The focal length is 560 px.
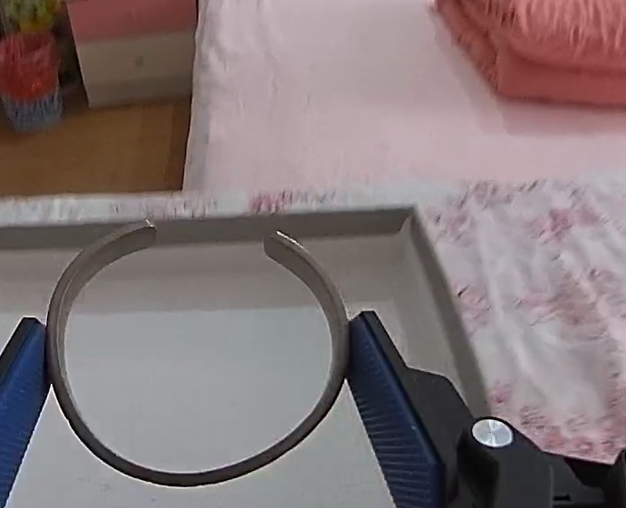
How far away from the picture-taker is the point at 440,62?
1115 millimetres

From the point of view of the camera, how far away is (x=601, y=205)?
0.301m

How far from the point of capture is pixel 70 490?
17.4 cm

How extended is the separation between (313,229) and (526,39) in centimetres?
83.0

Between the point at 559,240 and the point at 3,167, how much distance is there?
1724 millimetres

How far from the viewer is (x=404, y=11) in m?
1.311

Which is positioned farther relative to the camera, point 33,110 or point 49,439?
point 33,110

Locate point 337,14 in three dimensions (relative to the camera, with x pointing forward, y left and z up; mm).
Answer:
(1298, -76, 584)

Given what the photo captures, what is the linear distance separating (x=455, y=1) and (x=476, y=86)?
338mm

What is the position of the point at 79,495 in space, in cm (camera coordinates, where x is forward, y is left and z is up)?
(17.3, 7.8, -8.9)

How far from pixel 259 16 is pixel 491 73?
59.3cm

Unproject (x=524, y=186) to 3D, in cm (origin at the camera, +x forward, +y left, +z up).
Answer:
(31.3, -12.7, 3.6)

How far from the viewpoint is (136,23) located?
163.7cm

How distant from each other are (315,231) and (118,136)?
161.9 centimetres

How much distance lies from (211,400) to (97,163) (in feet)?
5.056

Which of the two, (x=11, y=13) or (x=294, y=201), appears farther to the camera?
(x=11, y=13)

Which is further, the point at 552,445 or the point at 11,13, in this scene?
the point at 11,13

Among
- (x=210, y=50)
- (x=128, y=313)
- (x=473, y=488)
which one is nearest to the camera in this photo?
(x=473, y=488)

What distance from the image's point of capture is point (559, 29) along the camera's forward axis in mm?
877

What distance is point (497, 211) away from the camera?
0.296 metres

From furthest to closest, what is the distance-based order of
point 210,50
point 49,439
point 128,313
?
point 210,50
point 128,313
point 49,439

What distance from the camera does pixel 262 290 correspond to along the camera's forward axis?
9.70 inches

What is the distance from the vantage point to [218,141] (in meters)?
0.901
